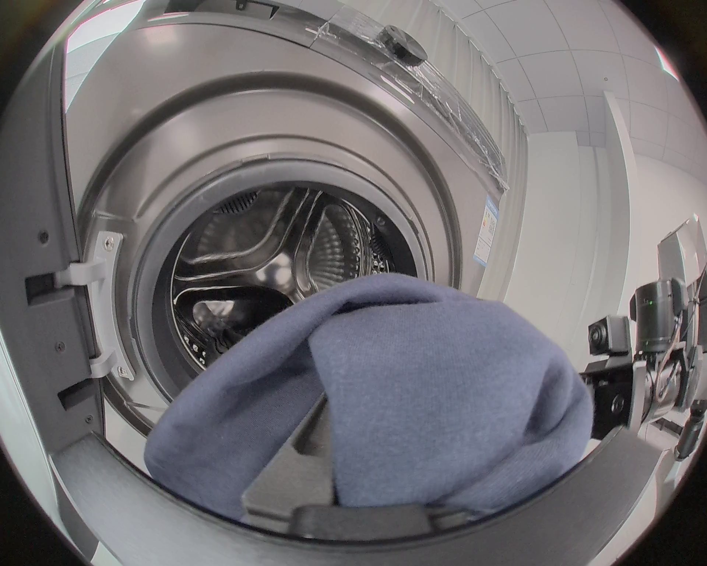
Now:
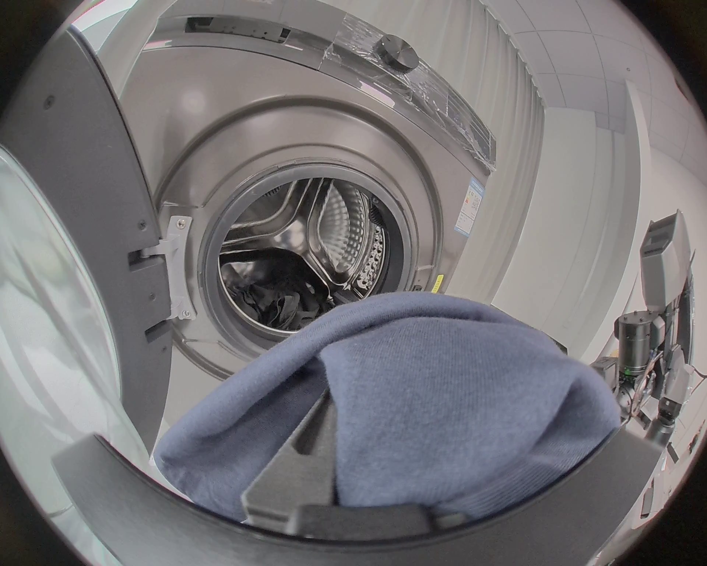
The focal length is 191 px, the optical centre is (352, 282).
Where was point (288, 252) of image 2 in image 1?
[272, 291]
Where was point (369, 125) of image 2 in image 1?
[372, 120]
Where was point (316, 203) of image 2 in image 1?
[305, 234]
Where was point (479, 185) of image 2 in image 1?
[494, 205]
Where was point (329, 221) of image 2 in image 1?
[319, 256]
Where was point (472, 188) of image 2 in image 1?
[488, 208]
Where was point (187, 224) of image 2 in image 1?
[116, 244]
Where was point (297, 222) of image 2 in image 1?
[283, 256]
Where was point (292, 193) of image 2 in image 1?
[278, 221]
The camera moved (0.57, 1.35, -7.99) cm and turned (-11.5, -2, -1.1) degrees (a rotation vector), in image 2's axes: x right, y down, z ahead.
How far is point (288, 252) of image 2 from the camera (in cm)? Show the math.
In image 1: (272, 291)
Lens distortion: small
With the camera's turn undone = (272, 291) rotated by (11.5, 2, 1.1) degrees = (279, 251)
Shift in x = 279 - 288 = -9 px, too small to triangulate
Estimated depth ≈ 50.3 cm
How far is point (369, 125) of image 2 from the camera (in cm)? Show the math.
In image 1: (372, 120)
Lens distortion: too large to triangulate
Estimated depth ≈ 19.1 cm
